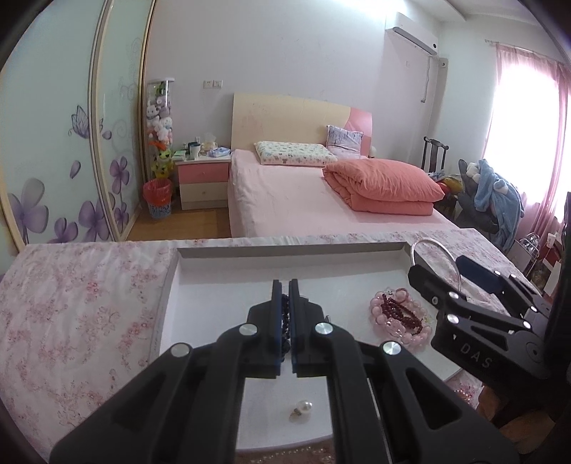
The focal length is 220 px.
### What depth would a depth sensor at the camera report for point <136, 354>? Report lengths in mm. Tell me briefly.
147 millimeters, roughly.

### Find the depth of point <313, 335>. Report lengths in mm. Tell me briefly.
74 millimeters.

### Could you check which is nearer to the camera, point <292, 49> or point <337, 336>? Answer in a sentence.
Pretty sure it's point <337, 336>.

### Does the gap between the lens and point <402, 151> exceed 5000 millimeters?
no

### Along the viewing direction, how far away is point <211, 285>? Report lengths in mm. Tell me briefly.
About 236 millimeters.

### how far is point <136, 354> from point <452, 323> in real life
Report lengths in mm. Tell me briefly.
Somewhere around 241 millimeters.

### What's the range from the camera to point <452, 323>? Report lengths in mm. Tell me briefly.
Looks like 75 millimeters.

